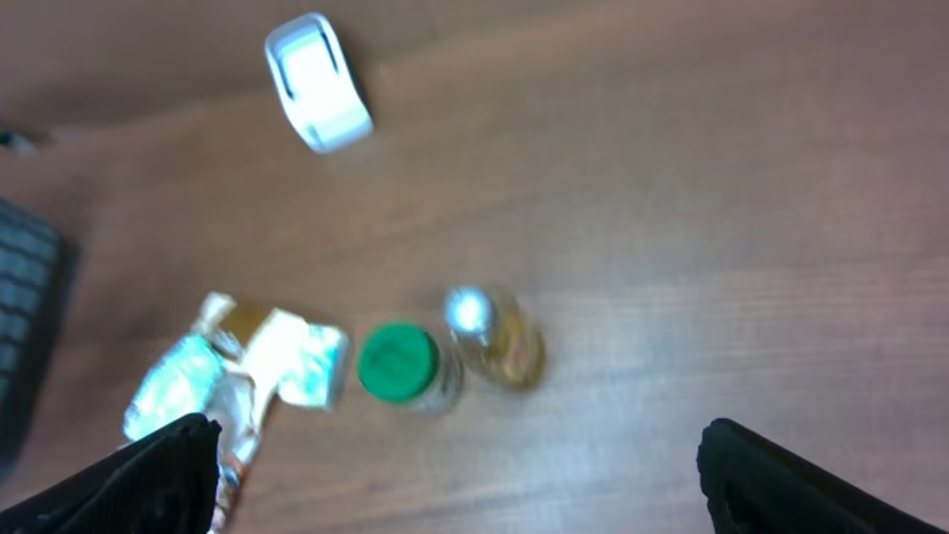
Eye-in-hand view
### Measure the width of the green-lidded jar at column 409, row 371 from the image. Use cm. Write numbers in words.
Six centimetres.

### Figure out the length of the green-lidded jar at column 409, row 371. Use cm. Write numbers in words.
Nine centimetres.

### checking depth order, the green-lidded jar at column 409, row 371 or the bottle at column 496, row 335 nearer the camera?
The bottle.

